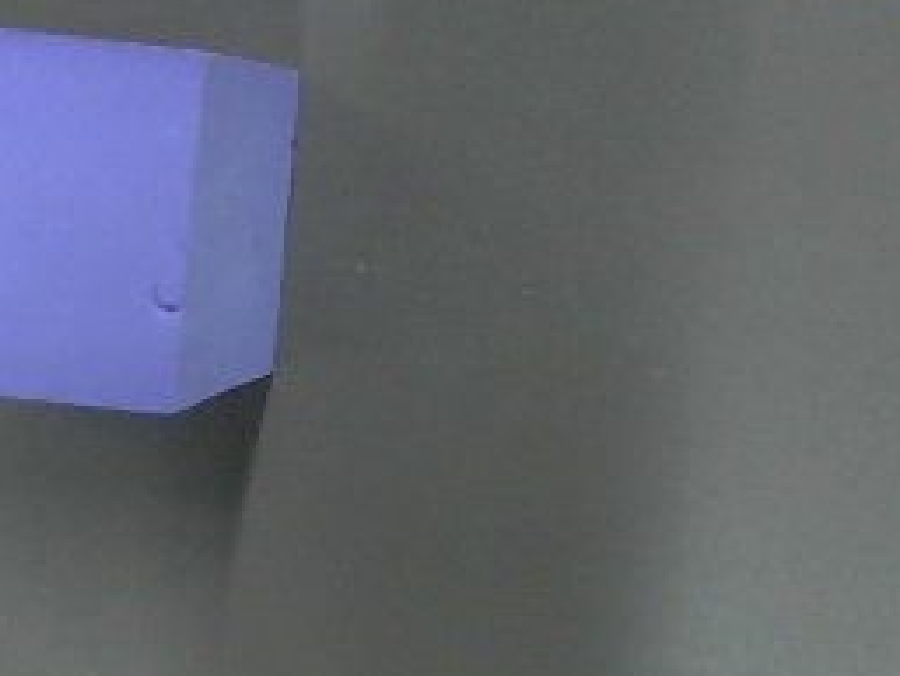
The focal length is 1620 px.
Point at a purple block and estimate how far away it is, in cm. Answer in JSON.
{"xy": [57, 211], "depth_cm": 26.7}
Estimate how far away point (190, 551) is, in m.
0.330
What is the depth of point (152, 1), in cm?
32.8
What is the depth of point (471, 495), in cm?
32.8
